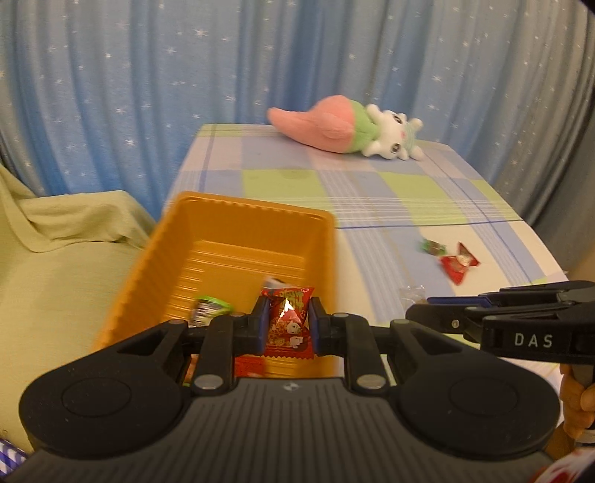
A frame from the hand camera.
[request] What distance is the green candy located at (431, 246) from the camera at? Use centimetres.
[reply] 40.9 cm
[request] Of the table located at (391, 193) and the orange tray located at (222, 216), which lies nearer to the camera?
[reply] the orange tray
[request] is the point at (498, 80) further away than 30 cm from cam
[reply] yes
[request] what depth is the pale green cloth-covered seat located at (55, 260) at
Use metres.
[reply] 0.692 m
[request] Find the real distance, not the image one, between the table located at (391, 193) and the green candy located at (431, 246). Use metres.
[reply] 0.160 m
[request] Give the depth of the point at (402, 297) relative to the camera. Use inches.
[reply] 13.7 in
